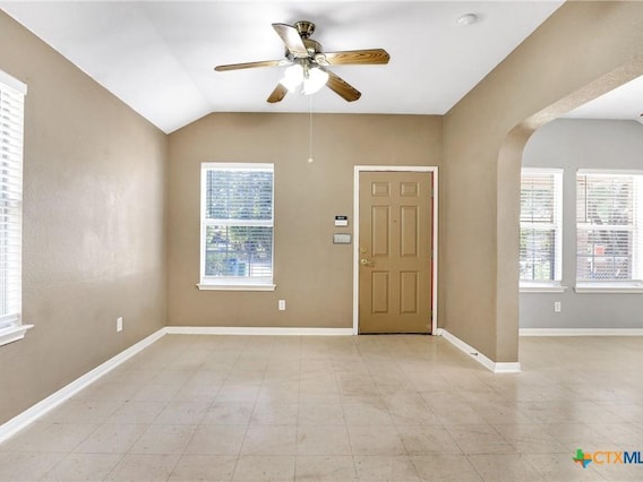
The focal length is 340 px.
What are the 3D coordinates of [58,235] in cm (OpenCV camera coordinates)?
(-190, -4, 234)

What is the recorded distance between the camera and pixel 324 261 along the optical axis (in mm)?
4259

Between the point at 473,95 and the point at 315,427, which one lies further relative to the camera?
the point at 473,95

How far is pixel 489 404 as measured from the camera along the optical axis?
2.52m

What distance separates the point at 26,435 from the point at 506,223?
385 cm

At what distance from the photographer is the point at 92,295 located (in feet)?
8.93

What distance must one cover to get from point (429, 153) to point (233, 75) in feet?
8.27

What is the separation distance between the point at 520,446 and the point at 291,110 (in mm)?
3853

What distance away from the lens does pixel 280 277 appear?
423cm

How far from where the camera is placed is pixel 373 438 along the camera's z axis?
80.0 inches

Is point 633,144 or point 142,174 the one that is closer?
point 142,174

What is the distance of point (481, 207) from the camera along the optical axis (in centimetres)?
340

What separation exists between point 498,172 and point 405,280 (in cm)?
171

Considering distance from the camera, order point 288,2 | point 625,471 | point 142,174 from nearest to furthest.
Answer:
point 625,471
point 288,2
point 142,174

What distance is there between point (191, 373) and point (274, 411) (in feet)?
3.38

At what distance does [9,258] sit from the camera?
1978 millimetres

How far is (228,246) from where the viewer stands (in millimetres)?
4270

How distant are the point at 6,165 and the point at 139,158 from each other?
1603 mm

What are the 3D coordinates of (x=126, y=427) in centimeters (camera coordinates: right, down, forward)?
(-123, 117, 207)

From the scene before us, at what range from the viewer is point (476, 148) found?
3.52 metres

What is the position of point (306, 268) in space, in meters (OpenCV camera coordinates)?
(-0.20, 0.35, 4.25)

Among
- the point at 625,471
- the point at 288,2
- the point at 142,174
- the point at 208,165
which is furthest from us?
the point at 208,165

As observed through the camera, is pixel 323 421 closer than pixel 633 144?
Yes
